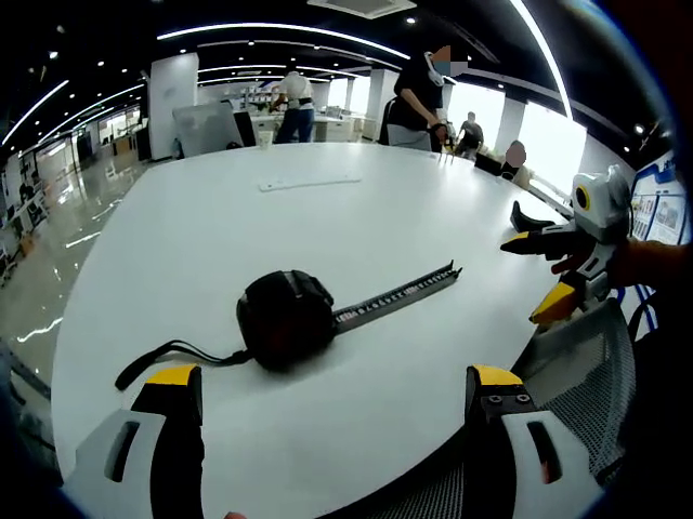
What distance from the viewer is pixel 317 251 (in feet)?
1.175

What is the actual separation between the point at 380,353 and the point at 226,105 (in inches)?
56.99

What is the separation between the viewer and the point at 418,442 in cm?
15.6

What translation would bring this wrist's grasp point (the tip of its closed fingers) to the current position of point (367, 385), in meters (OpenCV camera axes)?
(0.022, 0.062, 0.087)

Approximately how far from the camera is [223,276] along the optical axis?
29.0cm

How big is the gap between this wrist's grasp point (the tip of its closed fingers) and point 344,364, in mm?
113

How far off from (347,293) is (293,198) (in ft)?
0.993

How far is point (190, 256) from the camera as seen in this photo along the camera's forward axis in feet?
1.019

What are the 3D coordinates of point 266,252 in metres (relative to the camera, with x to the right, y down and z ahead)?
(-0.116, -0.017, 0.341)

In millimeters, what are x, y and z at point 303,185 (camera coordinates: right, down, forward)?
(-101, -206, 574)

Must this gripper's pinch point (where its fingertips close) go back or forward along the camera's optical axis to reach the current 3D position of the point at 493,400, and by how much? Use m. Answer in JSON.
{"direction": "back", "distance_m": 0.049}

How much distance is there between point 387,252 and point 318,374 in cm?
23.6

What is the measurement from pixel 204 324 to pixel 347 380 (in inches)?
6.81

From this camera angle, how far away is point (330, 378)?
205 mm

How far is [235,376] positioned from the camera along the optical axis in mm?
189

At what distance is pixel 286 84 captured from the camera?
2108 mm

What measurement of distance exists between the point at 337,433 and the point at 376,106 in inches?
261.22

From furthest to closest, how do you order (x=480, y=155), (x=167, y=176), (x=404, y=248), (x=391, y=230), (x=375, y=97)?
(x=375, y=97) → (x=480, y=155) → (x=167, y=176) → (x=391, y=230) → (x=404, y=248)

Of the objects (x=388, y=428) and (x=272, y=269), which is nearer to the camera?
(x=388, y=428)

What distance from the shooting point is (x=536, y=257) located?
45.7cm

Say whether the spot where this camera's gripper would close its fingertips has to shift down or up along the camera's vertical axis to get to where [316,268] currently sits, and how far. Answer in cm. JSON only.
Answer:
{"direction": "up", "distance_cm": 5.1}

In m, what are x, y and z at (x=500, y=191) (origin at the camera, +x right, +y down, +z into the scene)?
(0.846, -0.383, 0.965)

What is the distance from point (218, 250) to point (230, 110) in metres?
1.205

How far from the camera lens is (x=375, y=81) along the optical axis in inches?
186.34

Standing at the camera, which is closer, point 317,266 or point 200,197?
point 317,266

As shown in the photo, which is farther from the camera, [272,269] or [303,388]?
[272,269]

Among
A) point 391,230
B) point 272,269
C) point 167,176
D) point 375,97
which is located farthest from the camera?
point 375,97
